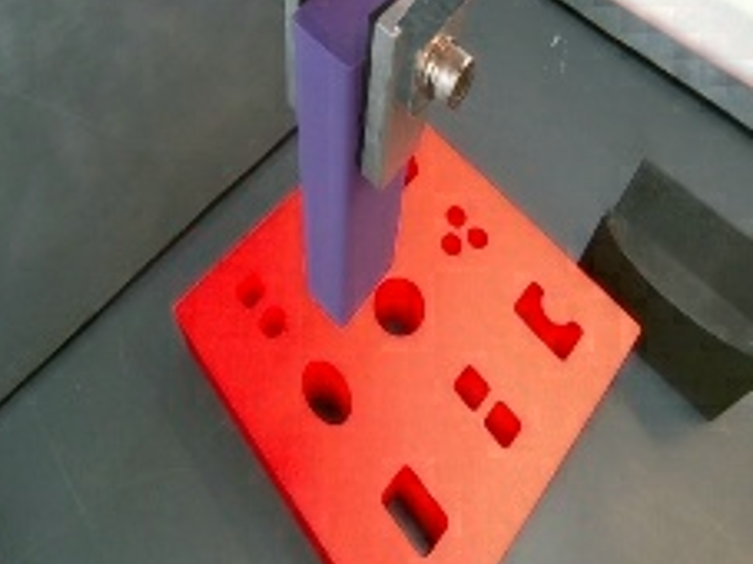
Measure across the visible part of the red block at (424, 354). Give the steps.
True span ≈ 22.7 cm
Edges: (287, 496), (541, 234)
Apparent span = sqrt((541 - 287)^2 + (496 - 234)^2) = 365 px
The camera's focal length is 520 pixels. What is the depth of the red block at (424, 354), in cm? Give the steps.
Depth = focal length * true span / apparent span = 520 * 22.7 / 365 = 32.3 cm
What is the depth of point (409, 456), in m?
0.315
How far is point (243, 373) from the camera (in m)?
0.342
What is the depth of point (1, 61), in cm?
36.2
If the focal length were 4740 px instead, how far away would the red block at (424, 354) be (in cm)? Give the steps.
Depth = focal length * true span / apparent span = 4740 * 22.7 / 365 = 294.8 cm
